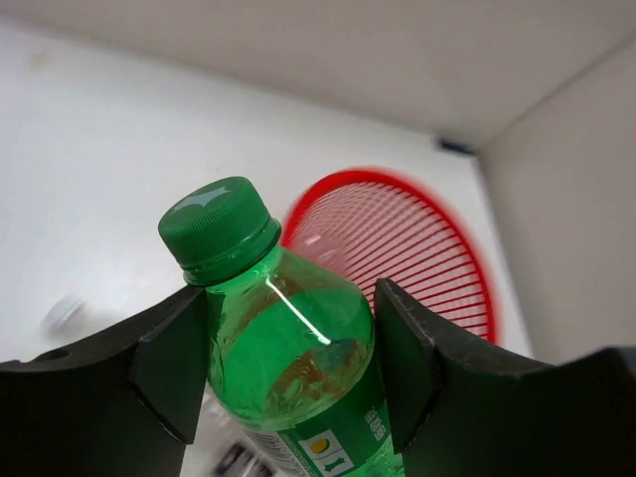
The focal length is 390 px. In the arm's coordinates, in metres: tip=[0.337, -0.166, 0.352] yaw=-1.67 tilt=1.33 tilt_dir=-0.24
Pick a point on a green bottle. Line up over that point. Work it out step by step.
Green bottle: pixel (294, 372)
Spot straight below the gripper: (296, 286)
Offset right in the image ≈ -0.012 m
Offset up in the image ≈ -0.033 m
Image right, in the arm's axes = (cos(yaw), sin(yaw)) = (cos(-1.67), sin(-1.67)) = (-0.099, -0.995)
Image up, in the arm's axes = (-sin(yaw), cos(yaw)) = (0.995, -0.099)
Move = offset right × image right + offset up × image up = -0.012 × (-0.099, -0.995) + (-0.033) × (0.995, -0.099) = (-0.032, 0.015) m
New position = tip + move = (0.337, -0.166) + (-0.032, 0.015) = (0.305, -0.151) m
Distance to move = √((-0.032)² + 0.015²) = 0.035 m
Lined up already (within 0.02 m)? 0.035 ≥ 0.02, so no
